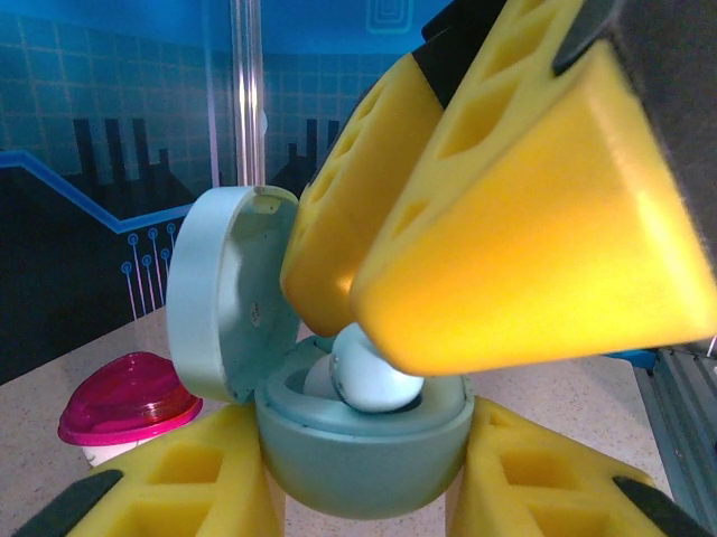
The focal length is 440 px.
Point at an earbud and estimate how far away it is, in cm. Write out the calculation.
Position in the image: (375, 386)
Opposite edges: (333, 348), (403, 406)
Size in pixels = √((403 − 333)² + (406 − 348)²) = 91 px
Real size ≈ 1.3 cm
Distance = focal length × real size / size in pixels = 440 × 1.3 / 91 = 6.3 cm
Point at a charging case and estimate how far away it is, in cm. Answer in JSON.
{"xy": [359, 459], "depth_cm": 6.0}
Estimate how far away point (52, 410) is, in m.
0.47
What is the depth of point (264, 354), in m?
0.09
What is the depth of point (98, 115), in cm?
56.4
